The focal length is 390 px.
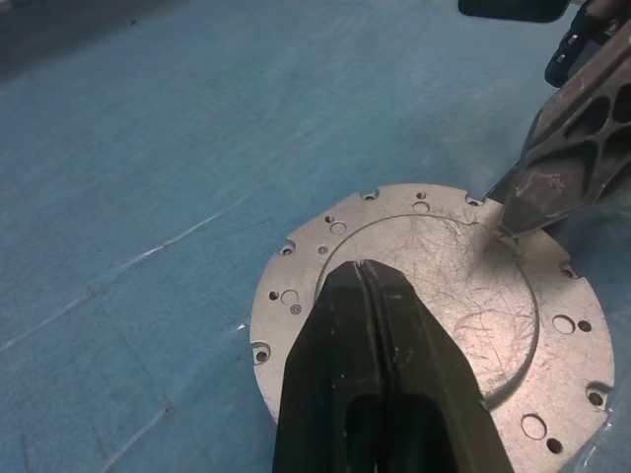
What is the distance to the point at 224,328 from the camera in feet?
0.49

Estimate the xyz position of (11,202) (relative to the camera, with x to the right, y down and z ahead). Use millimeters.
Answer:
(-169, -21, 209)

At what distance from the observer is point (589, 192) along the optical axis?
0.10 metres

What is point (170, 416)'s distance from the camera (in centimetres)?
13.2

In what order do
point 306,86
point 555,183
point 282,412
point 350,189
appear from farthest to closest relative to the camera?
point 306,86 → point 350,189 → point 555,183 → point 282,412

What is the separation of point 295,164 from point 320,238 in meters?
0.08

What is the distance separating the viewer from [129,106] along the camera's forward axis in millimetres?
252

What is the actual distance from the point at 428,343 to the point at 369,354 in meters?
0.01

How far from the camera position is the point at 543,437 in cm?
9.0

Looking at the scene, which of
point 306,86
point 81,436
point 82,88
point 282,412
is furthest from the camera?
point 82,88

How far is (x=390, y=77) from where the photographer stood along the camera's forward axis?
0.785 feet

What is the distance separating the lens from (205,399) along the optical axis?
134mm

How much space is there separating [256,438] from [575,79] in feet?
0.47

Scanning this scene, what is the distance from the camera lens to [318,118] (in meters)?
0.22

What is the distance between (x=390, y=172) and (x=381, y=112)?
0.05 meters

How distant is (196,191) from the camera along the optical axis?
198 millimetres

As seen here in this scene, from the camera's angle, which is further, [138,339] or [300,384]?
[138,339]

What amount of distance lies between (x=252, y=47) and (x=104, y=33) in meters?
0.15

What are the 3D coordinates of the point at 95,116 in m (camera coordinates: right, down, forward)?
(-0.147, -0.081, 0.250)

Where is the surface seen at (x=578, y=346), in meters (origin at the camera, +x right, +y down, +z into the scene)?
(0.068, 0.028, 0.100)

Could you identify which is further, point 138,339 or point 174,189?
point 174,189

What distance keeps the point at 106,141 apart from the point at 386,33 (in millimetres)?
201

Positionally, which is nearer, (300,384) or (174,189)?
(300,384)
